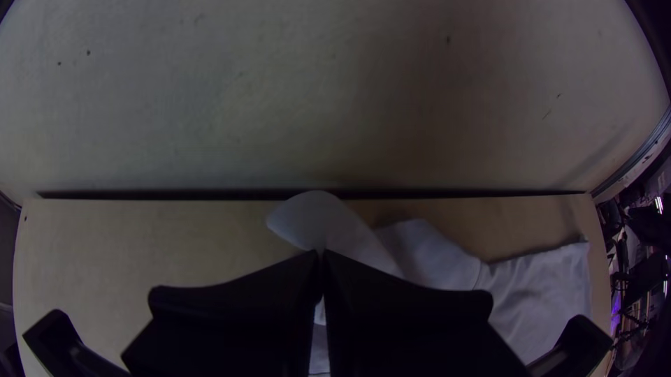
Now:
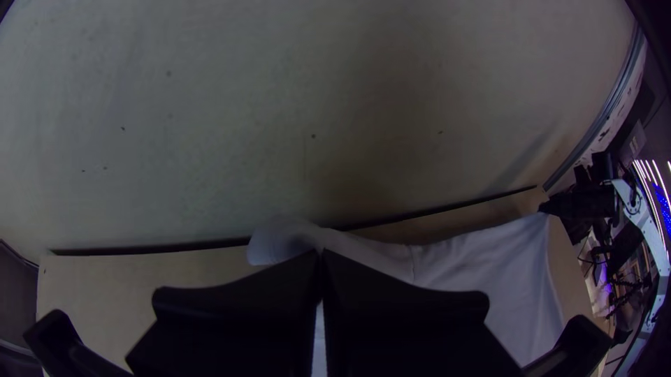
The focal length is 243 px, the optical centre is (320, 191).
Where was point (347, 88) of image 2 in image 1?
out of view
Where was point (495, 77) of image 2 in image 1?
out of view
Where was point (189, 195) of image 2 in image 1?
[216, 104]
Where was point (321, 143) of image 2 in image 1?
[454, 52]
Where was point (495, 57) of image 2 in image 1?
out of view
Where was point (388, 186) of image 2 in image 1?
[492, 148]
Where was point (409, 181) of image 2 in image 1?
[512, 148]
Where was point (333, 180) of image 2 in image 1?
[444, 119]
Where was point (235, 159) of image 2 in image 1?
[316, 41]
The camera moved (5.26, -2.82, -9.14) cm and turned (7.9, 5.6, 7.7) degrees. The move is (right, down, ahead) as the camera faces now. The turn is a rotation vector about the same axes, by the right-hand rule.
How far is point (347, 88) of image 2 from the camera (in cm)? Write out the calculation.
Same point in image 1: out of view, so can't triangulate
Depth ~ 17.0 cm
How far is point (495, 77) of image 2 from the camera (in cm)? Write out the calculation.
Same point in image 1: out of view, so can't triangulate
Depth ~ 18.5 cm
